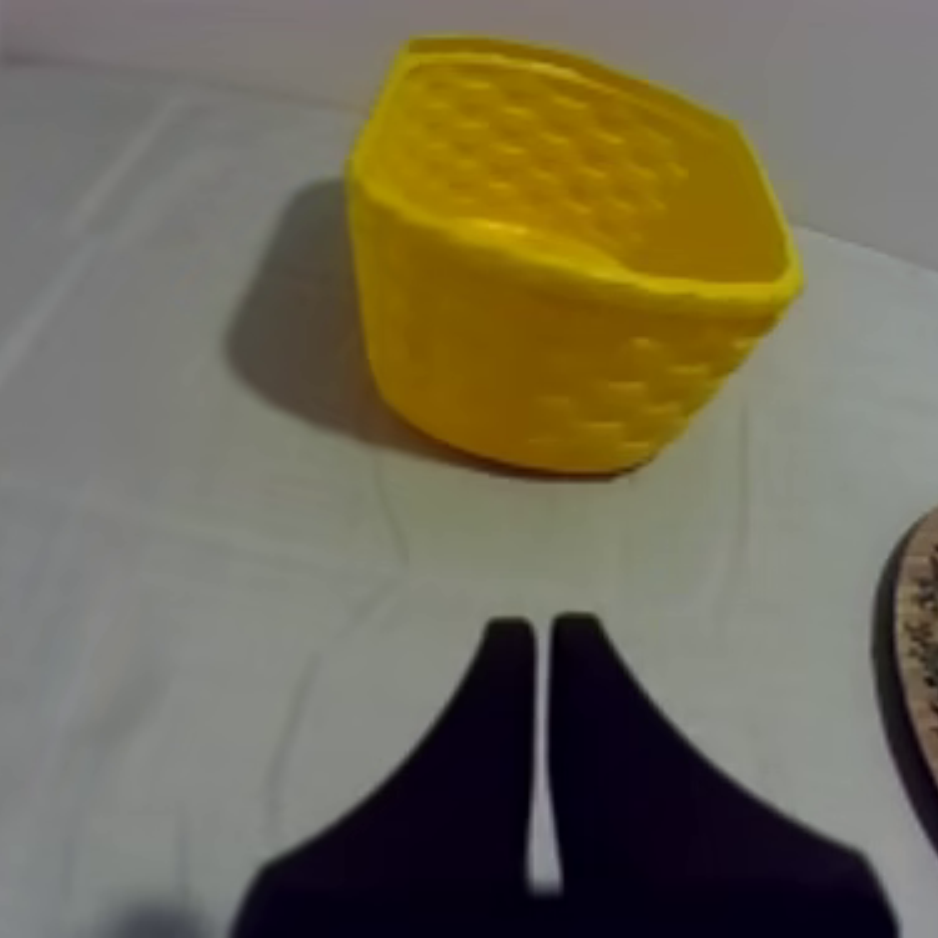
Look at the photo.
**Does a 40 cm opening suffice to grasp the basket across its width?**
Yes.

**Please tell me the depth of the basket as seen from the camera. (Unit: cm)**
33.0 cm.

